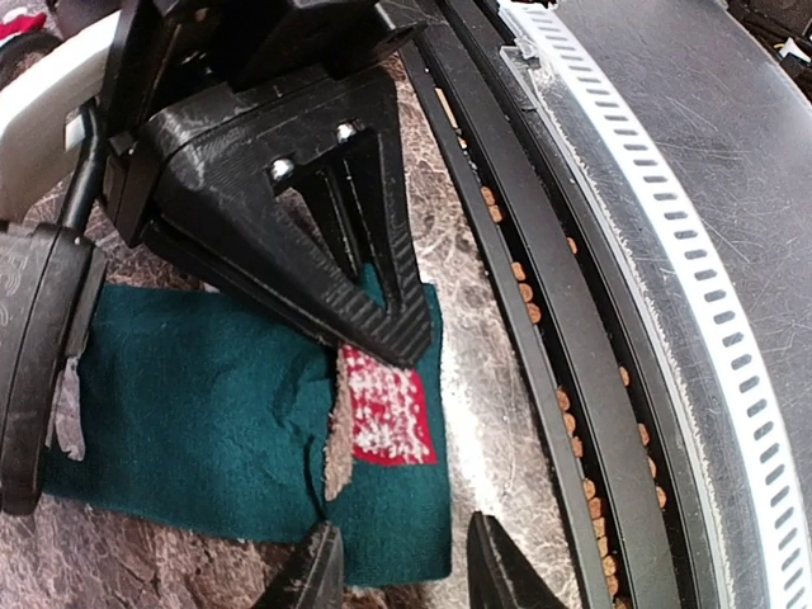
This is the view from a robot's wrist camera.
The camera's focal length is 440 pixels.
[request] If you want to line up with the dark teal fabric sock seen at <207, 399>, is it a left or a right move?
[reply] left
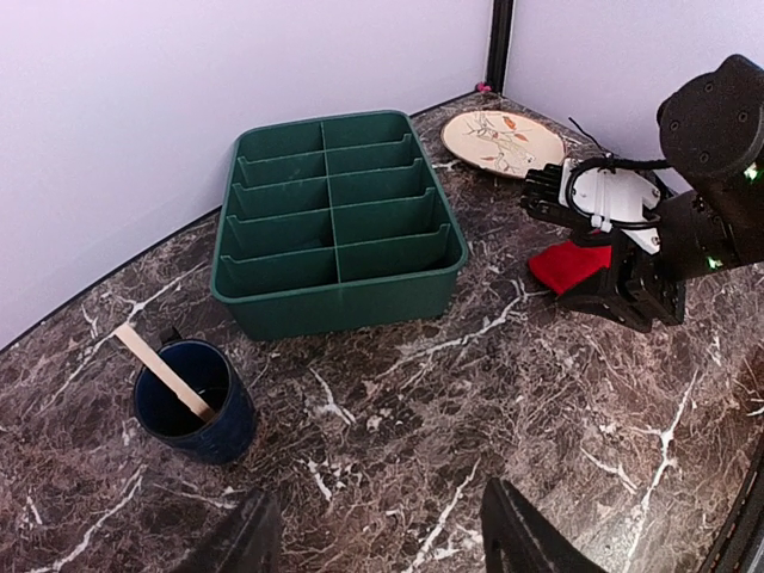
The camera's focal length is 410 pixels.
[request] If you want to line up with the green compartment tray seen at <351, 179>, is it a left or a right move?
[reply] left
